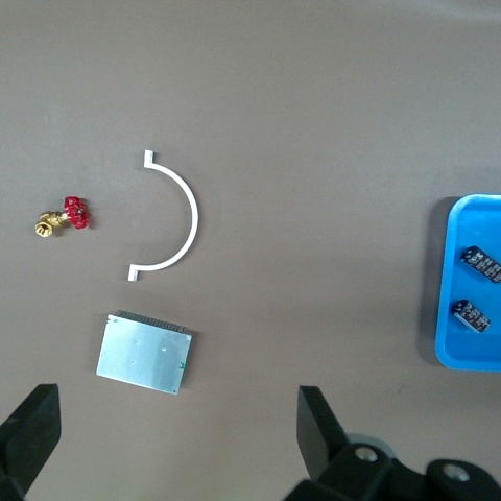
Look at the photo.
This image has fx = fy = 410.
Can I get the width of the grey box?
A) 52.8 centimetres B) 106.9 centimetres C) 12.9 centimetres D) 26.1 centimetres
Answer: C
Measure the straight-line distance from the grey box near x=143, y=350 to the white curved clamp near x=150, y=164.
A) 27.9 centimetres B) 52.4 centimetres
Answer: A
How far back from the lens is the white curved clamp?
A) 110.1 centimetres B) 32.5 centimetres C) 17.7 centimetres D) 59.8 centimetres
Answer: D
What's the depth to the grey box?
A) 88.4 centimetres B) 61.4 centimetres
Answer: B
